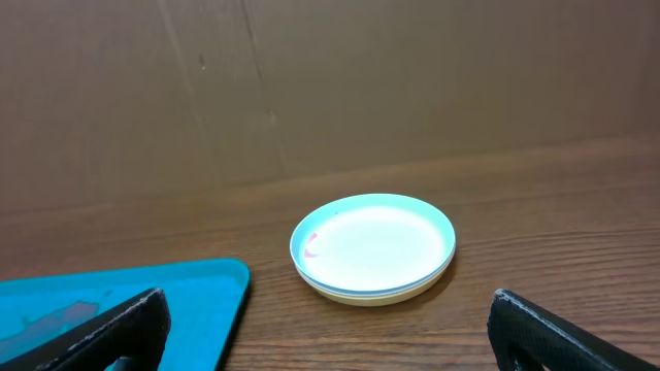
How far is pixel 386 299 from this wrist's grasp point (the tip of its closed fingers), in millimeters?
236

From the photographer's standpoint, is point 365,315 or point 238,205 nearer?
point 365,315

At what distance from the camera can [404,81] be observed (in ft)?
1.800

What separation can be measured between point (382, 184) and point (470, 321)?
29.0 centimetres

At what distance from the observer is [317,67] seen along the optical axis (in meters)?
0.556

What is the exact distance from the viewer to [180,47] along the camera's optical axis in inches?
22.35

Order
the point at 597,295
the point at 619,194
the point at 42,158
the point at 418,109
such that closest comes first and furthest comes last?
the point at 597,295 → the point at 619,194 → the point at 418,109 → the point at 42,158

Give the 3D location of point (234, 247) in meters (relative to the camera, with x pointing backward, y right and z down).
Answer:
(-0.468, -0.129, 0.089)

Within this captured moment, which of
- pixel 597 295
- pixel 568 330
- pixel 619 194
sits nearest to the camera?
pixel 568 330

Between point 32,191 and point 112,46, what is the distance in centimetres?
41.3

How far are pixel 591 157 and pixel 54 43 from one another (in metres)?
0.915

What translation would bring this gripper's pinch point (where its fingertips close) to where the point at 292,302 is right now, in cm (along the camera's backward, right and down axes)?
(-25.7, -3.6, 9.0)

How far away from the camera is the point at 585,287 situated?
301 mm

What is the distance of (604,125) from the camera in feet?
1.774

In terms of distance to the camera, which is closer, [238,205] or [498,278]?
[498,278]

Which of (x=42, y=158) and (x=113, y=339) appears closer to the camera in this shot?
(x=113, y=339)

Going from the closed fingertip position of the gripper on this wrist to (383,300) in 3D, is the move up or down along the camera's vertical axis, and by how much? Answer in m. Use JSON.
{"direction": "down", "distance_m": 0.074}

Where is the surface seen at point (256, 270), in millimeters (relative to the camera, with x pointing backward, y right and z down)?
(-413, -87, 107)

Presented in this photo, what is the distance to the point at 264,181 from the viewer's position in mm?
657

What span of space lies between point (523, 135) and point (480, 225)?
0.818ft

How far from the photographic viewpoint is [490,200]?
45.4 centimetres

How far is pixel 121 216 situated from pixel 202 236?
0.239 meters

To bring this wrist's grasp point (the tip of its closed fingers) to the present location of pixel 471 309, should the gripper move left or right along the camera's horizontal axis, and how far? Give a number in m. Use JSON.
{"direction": "right", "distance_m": 0.132}

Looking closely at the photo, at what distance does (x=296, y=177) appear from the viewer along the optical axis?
648 mm

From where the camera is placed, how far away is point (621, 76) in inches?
19.94

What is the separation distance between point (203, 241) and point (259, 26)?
351 mm

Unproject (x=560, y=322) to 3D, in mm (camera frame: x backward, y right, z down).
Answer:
(-71, 50, 30)
